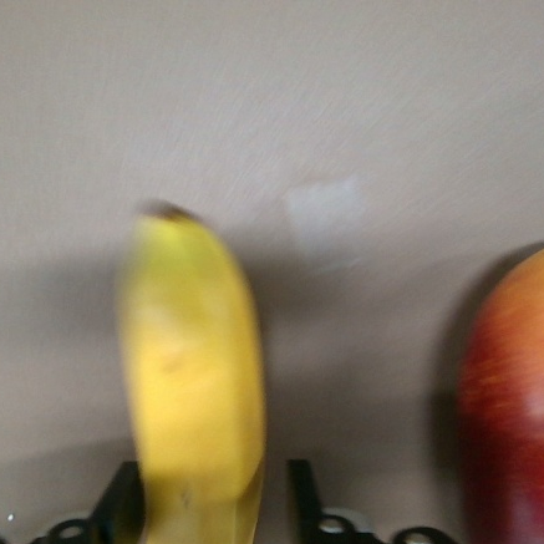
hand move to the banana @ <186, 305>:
Left by 0.6 cm / up by 6.5 cm / back by 2.8 cm
